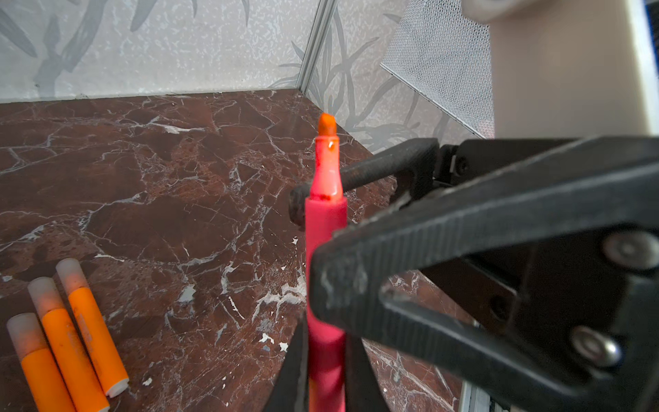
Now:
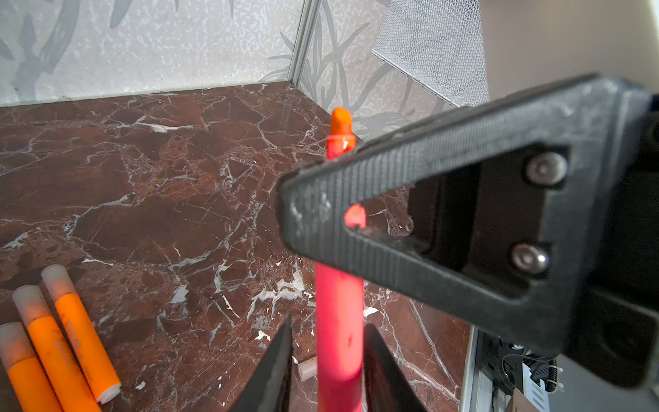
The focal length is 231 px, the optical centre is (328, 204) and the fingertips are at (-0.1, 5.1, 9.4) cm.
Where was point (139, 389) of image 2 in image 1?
[146, 385]
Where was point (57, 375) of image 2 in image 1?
[68, 367]
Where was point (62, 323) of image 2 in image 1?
[75, 316]
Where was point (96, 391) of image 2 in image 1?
[105, 385]
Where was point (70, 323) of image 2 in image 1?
[82, 316]
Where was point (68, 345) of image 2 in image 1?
[80, 338]
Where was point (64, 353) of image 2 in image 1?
[75, 346]
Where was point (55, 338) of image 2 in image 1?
[67, 330]
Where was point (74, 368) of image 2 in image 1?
[85, 360]
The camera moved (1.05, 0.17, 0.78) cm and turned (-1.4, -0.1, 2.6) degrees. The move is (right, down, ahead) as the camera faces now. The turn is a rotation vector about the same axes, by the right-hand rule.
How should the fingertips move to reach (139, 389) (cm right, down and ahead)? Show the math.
In image 1: (146, 385)
Lens distortion: small
With the camera's turn undone = (146, 385) rotated by (1.4, 0.1, -2.6) degrees = (158, 384)
Parallax in x = 158 - 139 = 19 px
Pixels from centre = 158 - 328 = -170 px
Depth = (focal length * move right - pixels from centre * move ahead) / parallax = (231 * 1.05 - (-170) * 0.78) / 19 = (242.55 - (-132.6)) / 19 = 375.15 / 19 = 19.7 cm
Right of the camera ~ -16.1 cm
Down from the camera ~ 14.7 cm
From the fingertips = (right, down, depth) - fingertips = (-16.1, 14.7, 19.7) - (-0.1, 5.1, 9.4) = (-16.0, 9.6, 10.3) cm
If I closed now, would that point be between the fingertips? no
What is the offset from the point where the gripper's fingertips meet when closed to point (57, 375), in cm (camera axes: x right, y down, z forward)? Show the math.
In image 1: (68, 367)
Lens distortion: small
With the camera's turn undone = (68, 367) rotated by (1.4, 0.1, -2.6) degrees = (81, 370)
Parallax in x = 81 - 57 = 24 px
Pixels from centre = 81 - 328 = -247 px
Depth = (focal length * move right - pixels from centre * move ahead) / parallax = (231 * 1.05 - (-247) * 0.78) / 24 = (242.55 - (-192.66)) / 24 = 435.21 / 24 = 18.1 cm
Right of the camera ~ -21.3 cm
Down from the camera ~ 12.5 cm
From the fingertips = (right, down, depth) - fingertips = (-21.3, 12.5, 18.1) - (-0.1, 5.1, 9.4) = (-21.2, 7.4, 8.7) cm
If I closed now, would that point be between the fingertips? no
